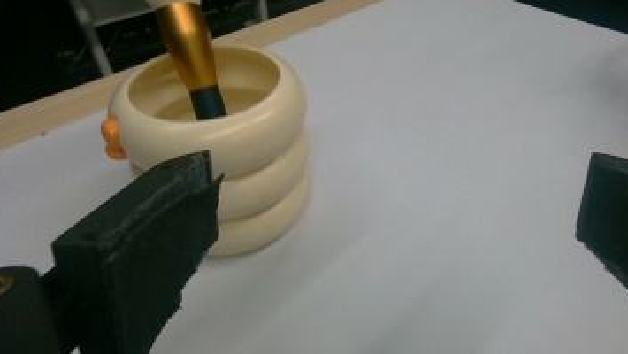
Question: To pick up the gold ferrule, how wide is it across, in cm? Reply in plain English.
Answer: Approximately 2.2 cm.

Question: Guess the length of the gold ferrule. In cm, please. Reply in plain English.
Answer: Roughly 4.5 cm at its longest.

